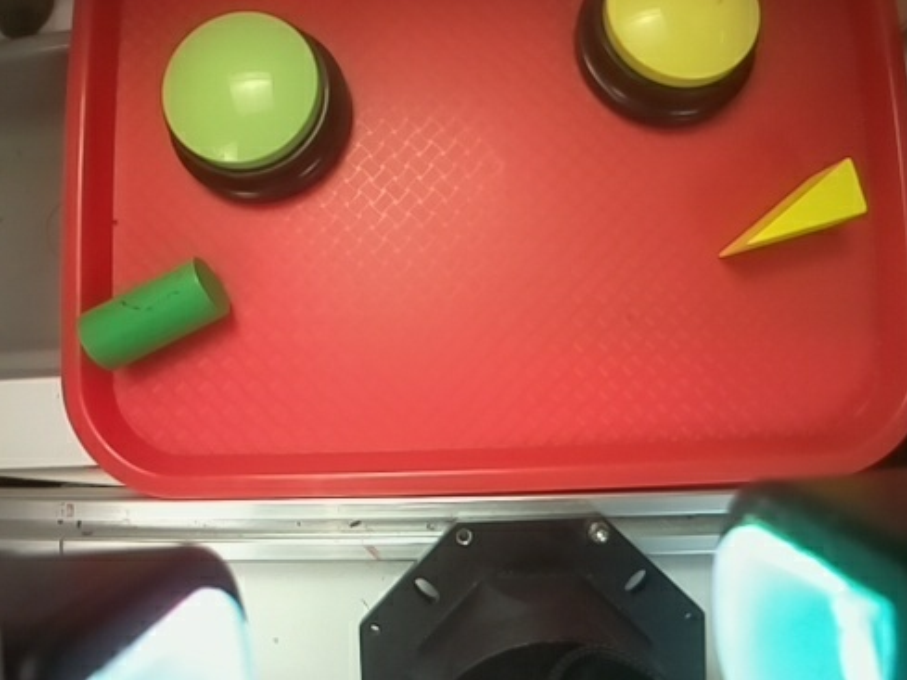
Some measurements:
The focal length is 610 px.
<question>If the green button at <249, 99> slid into the yellow button at <676, 21>, which way would the yellow button at <676, 21> get knocked from the camera's view, left or right?</question>
<answer>Right</answer>
<question>If this image were rotated 180 degrees, on which side of the green button at <249, 99> would the yellow button at <676, 21> be, left or right?</question>
<answer>Left</answer>
<question>Which vertical edge of the frame is not the closest one to the green cylinder at <153, 314>, left or right?</question>
<answer>Right</answer>
